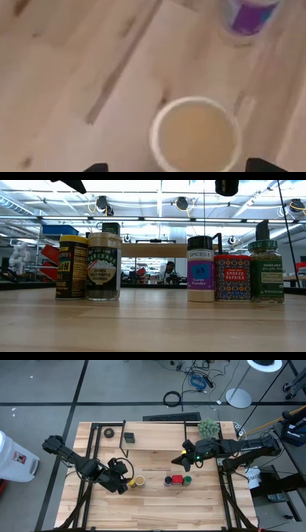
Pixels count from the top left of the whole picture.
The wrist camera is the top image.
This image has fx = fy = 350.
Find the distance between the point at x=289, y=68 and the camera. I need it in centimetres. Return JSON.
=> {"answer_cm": 37.0}
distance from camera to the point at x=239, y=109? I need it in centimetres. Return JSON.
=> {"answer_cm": 34.8}
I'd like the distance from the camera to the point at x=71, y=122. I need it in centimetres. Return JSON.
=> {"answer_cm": 33.1}
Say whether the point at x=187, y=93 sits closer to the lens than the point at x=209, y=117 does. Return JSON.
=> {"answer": false}
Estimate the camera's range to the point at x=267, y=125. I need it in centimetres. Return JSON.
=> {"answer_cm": 34.3}
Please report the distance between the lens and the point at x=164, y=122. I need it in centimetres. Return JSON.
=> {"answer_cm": 22.1}
